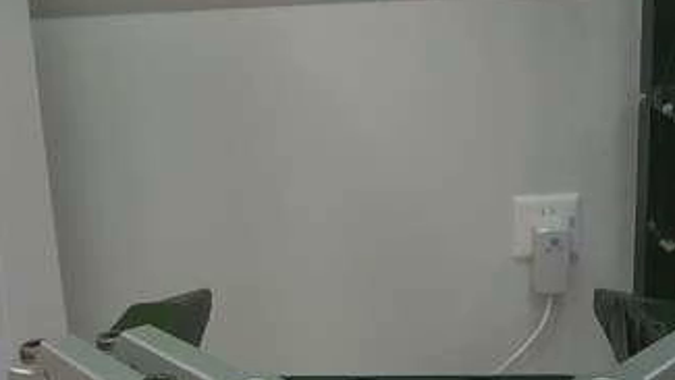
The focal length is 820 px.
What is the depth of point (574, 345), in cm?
109.2
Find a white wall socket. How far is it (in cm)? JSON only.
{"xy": [555, 210], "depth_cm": 104.3}
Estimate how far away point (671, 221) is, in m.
0.92
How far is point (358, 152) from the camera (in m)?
1.02
